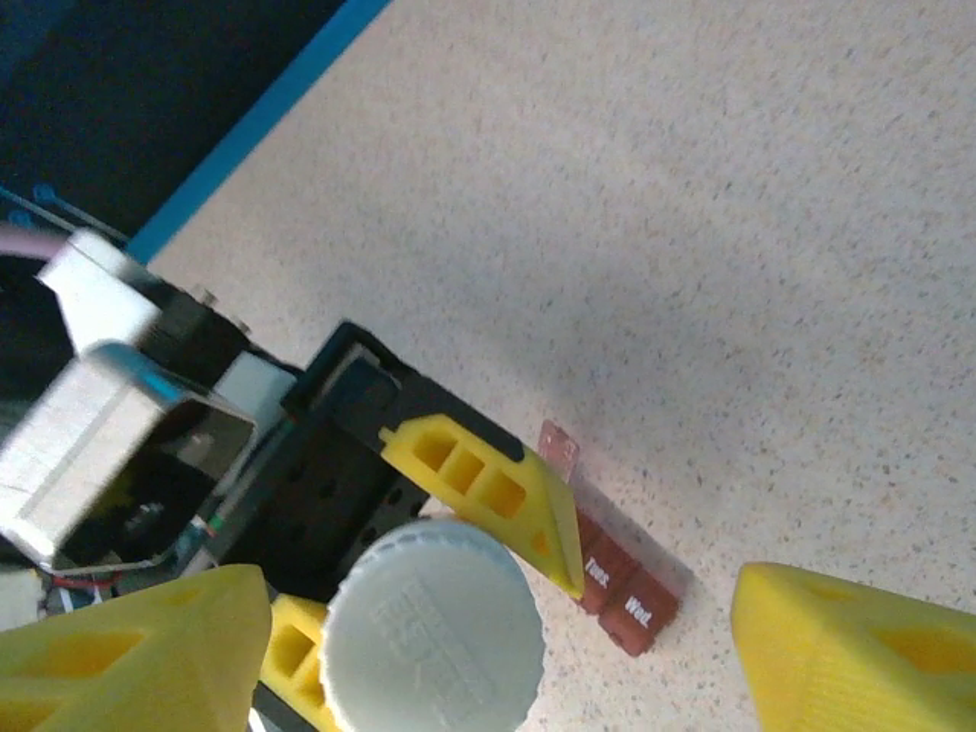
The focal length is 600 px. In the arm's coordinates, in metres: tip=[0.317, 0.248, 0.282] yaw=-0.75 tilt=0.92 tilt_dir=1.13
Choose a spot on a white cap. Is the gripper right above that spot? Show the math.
White cap: pixel (432, 644)
Where the gripper would land: (538, 598)
Gap right in the picture ≈ -0.018 m
Gap up in the picture ≈ -0.007 m
Picture right, in the arm's axes = (cos(yaw), sin(yaw)) = (cos(-0.75), sin(-0.75)) = (0.732, -0.682)
Picture up, in the arm's axes = (-sin(yaw), cos(yaw)) = (0.682, 0.732)
Move = gap right × picture right + gap up × picture up = -0.018 × (0.732, -0.682) + (-0.007) × (0.682, 0.732) = (-0.018, 0.007) m
Goal = tip + move = (0.317, 0.248) + (-0.018, 0.007) = (0.299, 0.255) m
Distance to move = √((-0.018)² + 0.007²) = 0.019 m
Lined up (within 0.02 m)? 0.019 < 0.02, so yes
